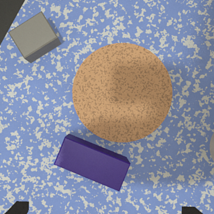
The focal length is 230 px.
Camera distance of the block at (93, 162)?
1. 31.7 cm
2. 79.5 cm
3. 20.1 cm
4. 50.2 cm
3
What depth would a depth sensor at the camera report for the coaster at (122, 92)?
1. 12.2 cm
2. 6.5 cm
3. 22.9 cm
4. 3.5 cm
3
Estimate how far from the lens the surface at (196, 109) is.
1. 23.6 cm
2. 41.9 cm
3. 74.5 cm
1
Tell me the distance between the coaster at (122, 92) and the block at (93, 162).
1. 4.7 cm
2. 3.0 cm
3. 11.6 cm
4. 7.4 cm
4
Tell me how far into the scene the surface at (2, 131) sits, measured from the camera.
1. 22.8 cm
2. 50.1 cm
1
Find the distance between the surface at (196, 109) and the surface at (4, 90).
1. 4.8 cm
2. 9.6 cm
3. 19.3 cm
4. 2.4 cm
3
Tell me the distance from the camera to the surface at (183, 55).
1. 5.0 cm
2. 23.6 cm
3. 2.3 cm
4. 10.9 cm
2
camera to the surface at (43, 111) distance pls
1. 23.0 cm
2. 32.6 cm
3. 16.2 cm
1
